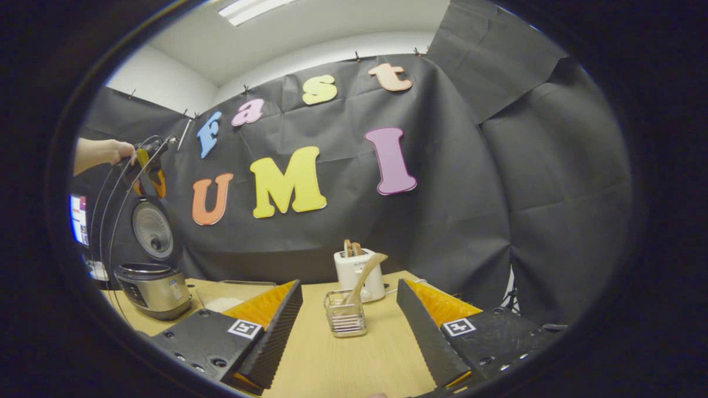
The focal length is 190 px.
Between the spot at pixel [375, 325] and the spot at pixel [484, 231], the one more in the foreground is the spot at pixel [375, 325].
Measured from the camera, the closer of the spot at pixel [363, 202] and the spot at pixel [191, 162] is the spot at pixel [363, 202].
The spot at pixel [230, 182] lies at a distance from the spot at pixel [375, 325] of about 95.8cm.
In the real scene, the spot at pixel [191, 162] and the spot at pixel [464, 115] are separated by 158.1cm, point to point.
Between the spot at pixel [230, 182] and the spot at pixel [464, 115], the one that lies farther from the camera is the spot at pixel [230, 182].
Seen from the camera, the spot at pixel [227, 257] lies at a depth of 75.3cm.
